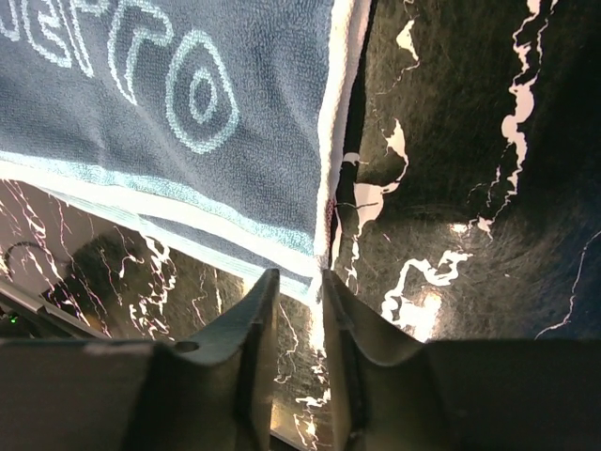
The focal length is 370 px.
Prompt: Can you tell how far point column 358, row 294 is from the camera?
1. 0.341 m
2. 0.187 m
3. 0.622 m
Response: 2

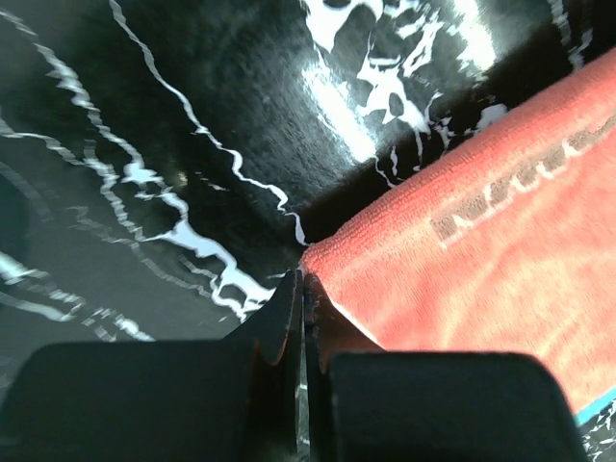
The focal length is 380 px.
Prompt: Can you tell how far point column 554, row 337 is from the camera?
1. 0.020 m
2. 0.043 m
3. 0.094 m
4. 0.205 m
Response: 4

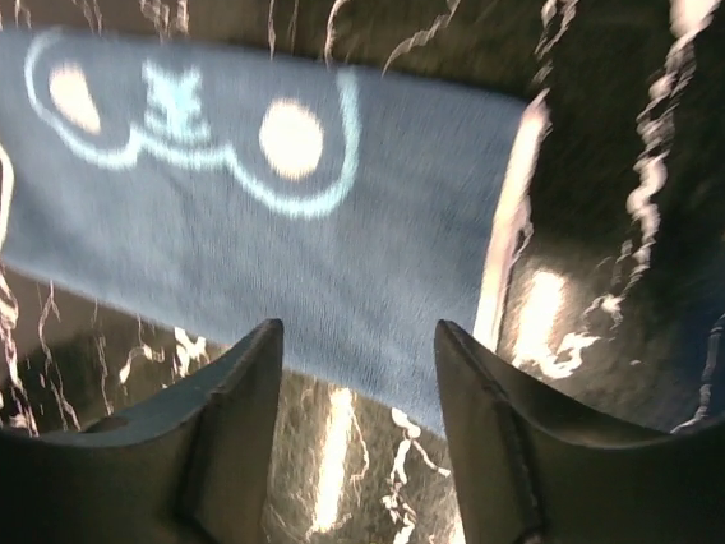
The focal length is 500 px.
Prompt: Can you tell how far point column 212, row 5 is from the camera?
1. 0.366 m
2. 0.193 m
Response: 2

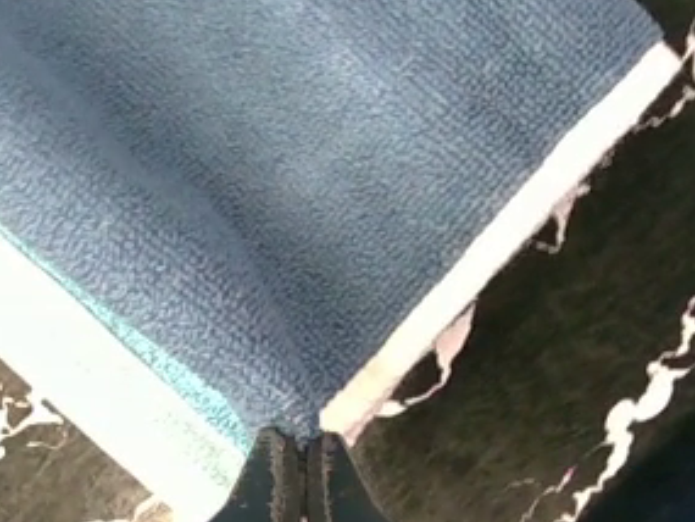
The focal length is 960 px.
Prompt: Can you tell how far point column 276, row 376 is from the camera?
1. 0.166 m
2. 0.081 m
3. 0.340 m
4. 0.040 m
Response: 1

